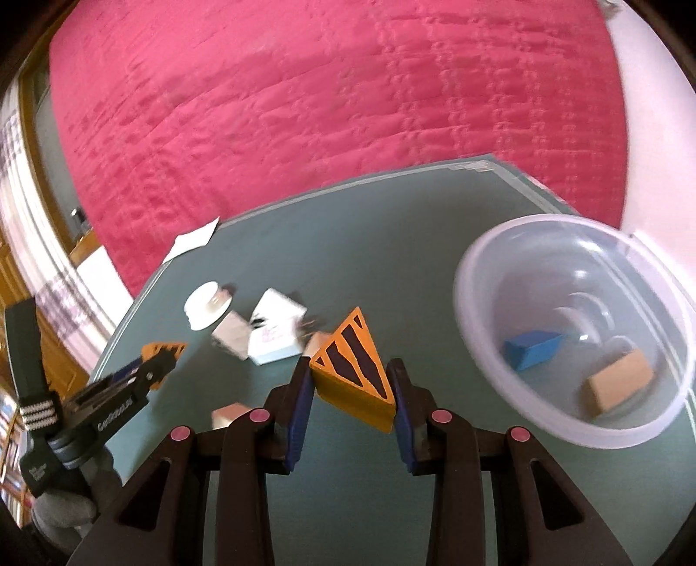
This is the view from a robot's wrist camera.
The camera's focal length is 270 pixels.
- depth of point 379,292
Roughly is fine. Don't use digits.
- twenty-five centimetres
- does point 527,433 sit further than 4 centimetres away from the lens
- yes
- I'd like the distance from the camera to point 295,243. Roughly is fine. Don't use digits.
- thirty-seven centimetres
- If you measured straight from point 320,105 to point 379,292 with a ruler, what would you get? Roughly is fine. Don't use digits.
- forty-two centimetres
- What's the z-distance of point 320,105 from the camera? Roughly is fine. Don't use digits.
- forty-three centimetres
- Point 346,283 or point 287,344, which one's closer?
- point 287,344
